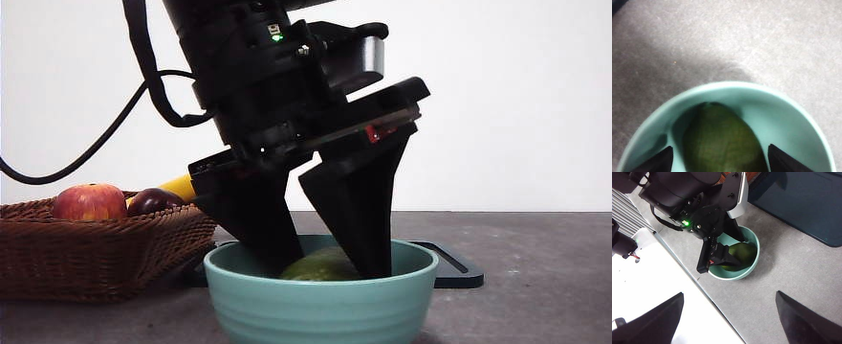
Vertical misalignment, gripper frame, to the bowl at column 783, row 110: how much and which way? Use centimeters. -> About 2.4 centimetres up.
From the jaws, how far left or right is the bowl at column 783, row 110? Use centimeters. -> Close to 3.7 centimetres right.
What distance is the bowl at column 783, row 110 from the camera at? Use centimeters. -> Roughly 12.2 centimetres from the viewpoint.
